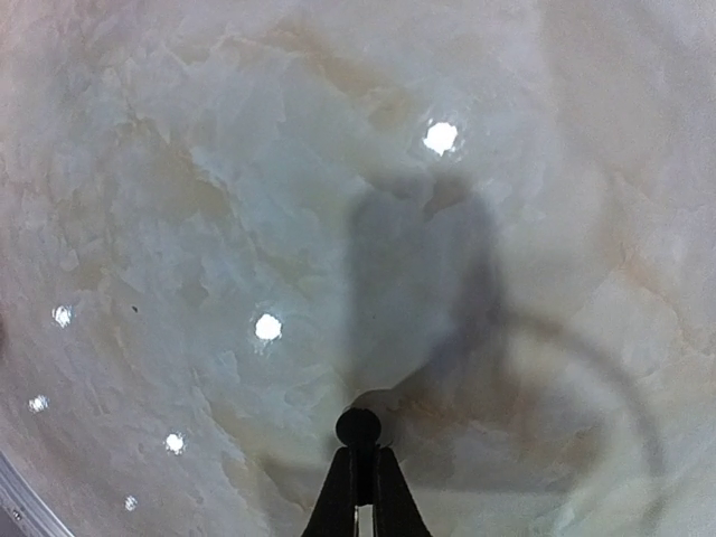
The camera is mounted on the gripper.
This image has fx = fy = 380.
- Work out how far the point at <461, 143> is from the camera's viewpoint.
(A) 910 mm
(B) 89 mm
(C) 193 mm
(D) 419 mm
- B
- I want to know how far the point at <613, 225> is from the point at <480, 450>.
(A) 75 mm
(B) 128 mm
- A
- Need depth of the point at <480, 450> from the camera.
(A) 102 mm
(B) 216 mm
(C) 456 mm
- A
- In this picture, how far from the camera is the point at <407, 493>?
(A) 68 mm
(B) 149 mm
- A
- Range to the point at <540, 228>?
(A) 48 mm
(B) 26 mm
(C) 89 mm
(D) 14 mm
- C
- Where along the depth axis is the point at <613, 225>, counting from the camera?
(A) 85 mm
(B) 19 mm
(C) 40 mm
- A
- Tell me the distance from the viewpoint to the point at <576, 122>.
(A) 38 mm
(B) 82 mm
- B
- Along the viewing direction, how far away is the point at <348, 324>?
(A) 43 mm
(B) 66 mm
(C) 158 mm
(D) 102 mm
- D
